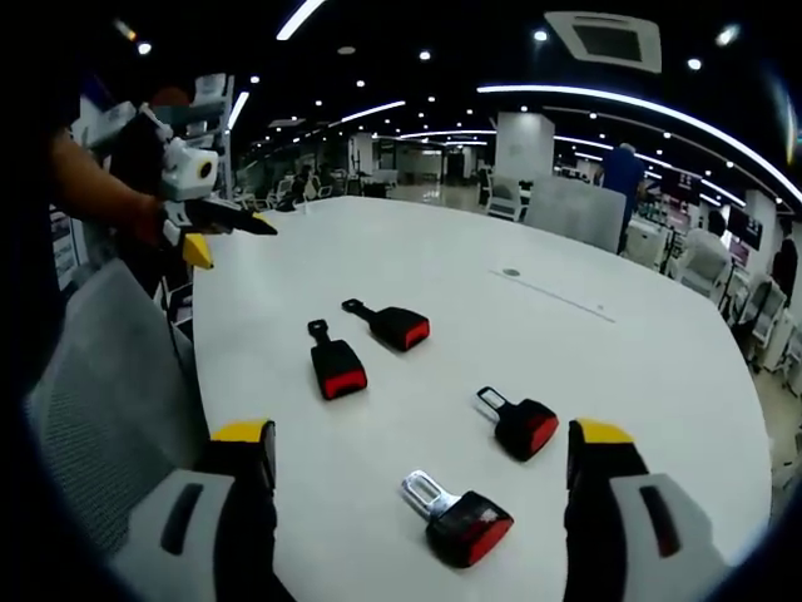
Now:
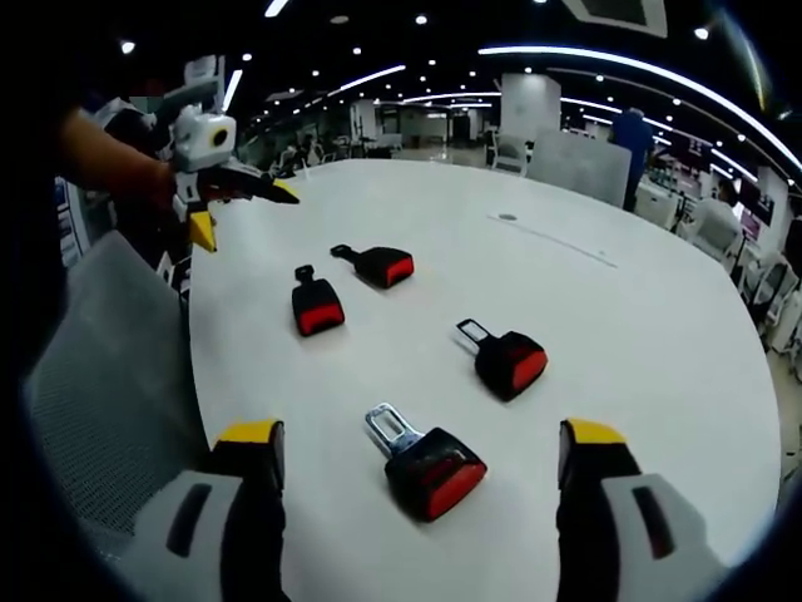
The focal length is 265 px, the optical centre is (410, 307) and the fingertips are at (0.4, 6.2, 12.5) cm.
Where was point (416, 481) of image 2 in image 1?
[457, 538]
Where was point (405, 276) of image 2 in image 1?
[421, 339]
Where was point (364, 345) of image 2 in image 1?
[389, 411]
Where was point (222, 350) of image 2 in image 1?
[236, 397]
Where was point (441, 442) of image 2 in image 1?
[476, 503]
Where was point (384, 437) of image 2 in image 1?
[421, 501]
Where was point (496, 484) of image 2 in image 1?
[522, 533]
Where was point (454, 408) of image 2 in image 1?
[478, 471]
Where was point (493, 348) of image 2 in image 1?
[511, 415]
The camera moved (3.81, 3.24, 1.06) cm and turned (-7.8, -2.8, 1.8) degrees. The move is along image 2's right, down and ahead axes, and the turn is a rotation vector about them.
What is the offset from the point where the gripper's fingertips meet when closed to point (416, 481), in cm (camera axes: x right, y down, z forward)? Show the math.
Match in image 1: (457, 538)
Lens distortion: too large to triangulate
Depth ≈ 12.2 cm
Right of the camera ≈ 0.3 cm
Down from the camera ≈ 9.5 cm
Offset = (right, down, depth) - fingertips = (0.3, 9.5, 12.2) - (0.4, 6.2, 12.5) = (-0.1, 3.3, -0.3) cm
Between the fingers? no
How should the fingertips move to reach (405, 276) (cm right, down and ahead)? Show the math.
Match in image 1: (421, 339)
Lens distortion: small
Without the rotation = (421, 339) rotated by (7.8, 2.8, -1.8) degrees = (434, 302)
Parallax in x = 434 - 405 = 29 px
Pixels from centre = 434 - 410 = 24 px
Depth = (focal length · move right - pixels from centre · move ahead) / parallax = (265 · 3.81 - 24 · 1.06) / 29 = (1009.65 - 25.44) / 29 = 984.21 / 29 = 33.9 cm
Right of the camera = (x - centre x) · depth / focal length = (405 - 410) · 33.9 / 265 = -0.6 cm
Down from the camera = (y - centre y) · depth / focal length = (276 - 307) · 33.9 / 265 = -4.0 cm
Offset = (right, down, depth) - fingertips = (-0.6, -4.0, 33.9) - (0.4, 6.2, 12.5) = (-1.0, -10.2, 21.4) cm
Between the fingers? no
